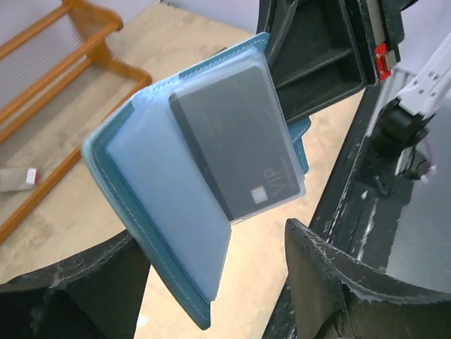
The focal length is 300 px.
> Give the vector from the gripper fingertips to the grey credit card in centimetres, in the camera frame with x right, y down, z forward.
(0.3, -5.6, 2.0)
